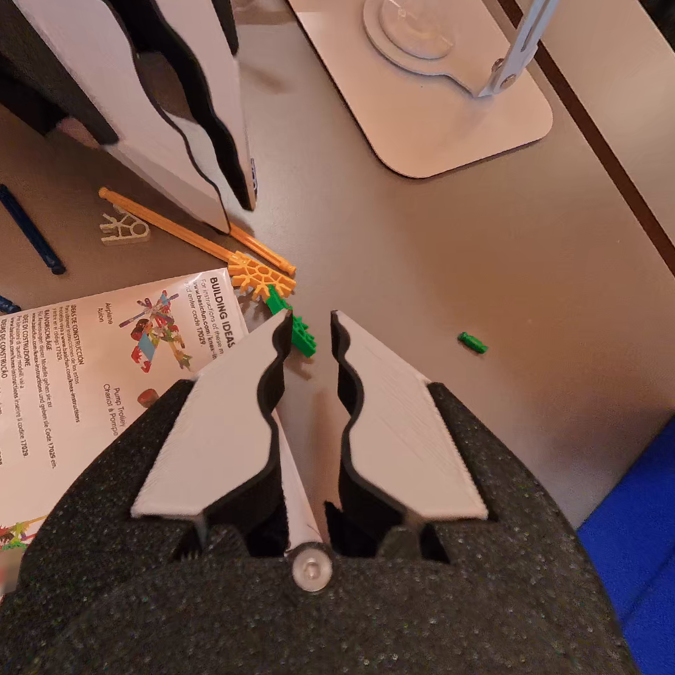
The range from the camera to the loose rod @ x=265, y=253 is 0.19 m.
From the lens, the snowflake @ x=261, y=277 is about 0.18 m away.
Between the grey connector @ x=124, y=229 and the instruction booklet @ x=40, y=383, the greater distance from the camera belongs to the grey connector.
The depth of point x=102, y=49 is 0.11 m.
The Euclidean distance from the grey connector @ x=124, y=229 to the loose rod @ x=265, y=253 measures 0.08 m.
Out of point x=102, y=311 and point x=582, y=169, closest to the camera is point x=102, y=311.
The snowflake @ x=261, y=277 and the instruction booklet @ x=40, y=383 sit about 0.11 m from each other.
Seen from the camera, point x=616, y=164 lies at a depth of 0.30 m.
